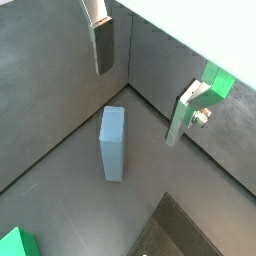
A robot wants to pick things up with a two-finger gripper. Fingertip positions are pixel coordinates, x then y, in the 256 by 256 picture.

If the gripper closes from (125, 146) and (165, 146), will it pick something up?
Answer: No

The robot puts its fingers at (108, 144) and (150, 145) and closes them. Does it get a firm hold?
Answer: No

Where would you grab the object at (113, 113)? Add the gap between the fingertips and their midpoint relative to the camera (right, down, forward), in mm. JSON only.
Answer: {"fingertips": [[97, 136], [130, 140]], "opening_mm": 55, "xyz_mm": [-18, 12, 255]}

